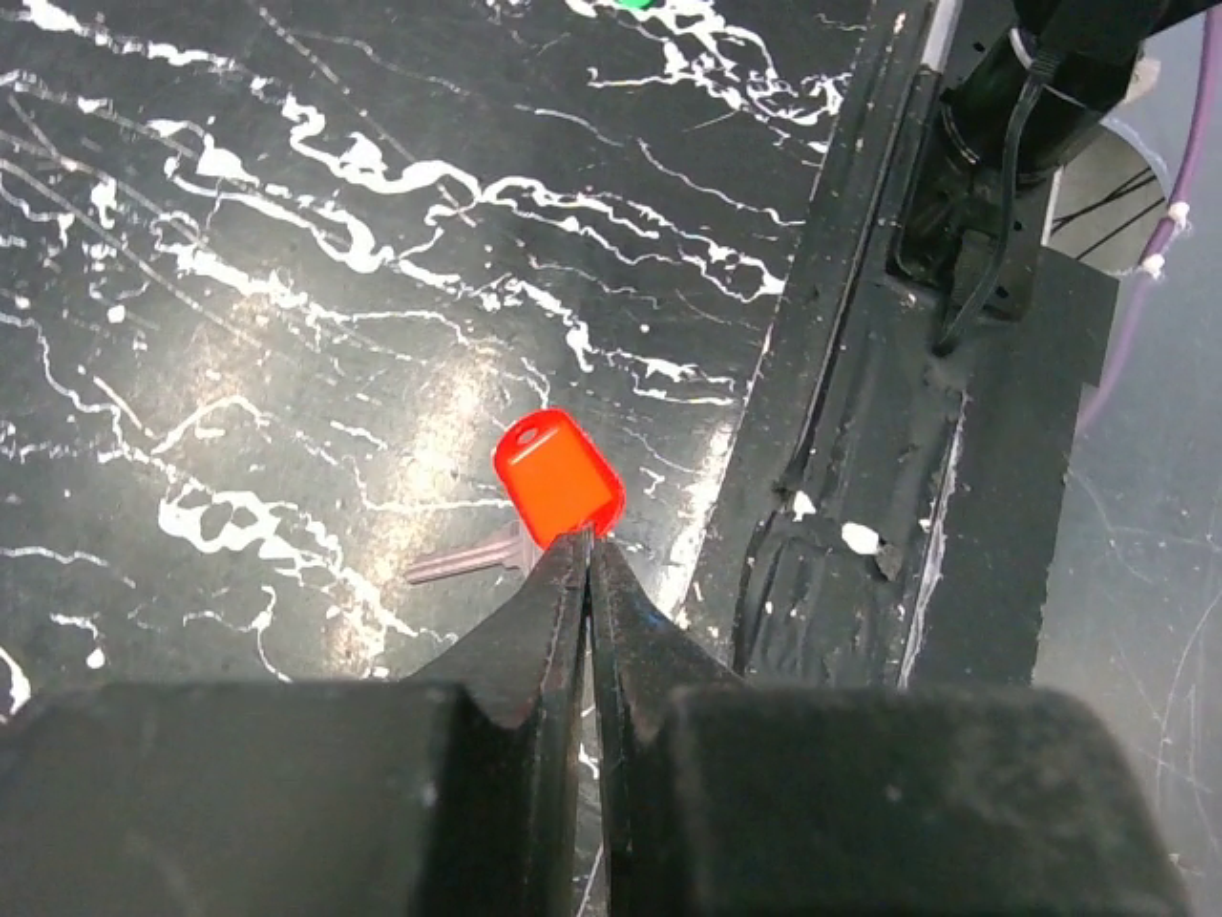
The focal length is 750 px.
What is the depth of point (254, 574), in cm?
28.3
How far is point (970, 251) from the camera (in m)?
0.359
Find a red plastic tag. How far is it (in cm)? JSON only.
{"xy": [562, 486], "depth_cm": 16.3}
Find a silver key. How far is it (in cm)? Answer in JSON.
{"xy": [440, 568], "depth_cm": 29.2}
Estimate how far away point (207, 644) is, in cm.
27.4
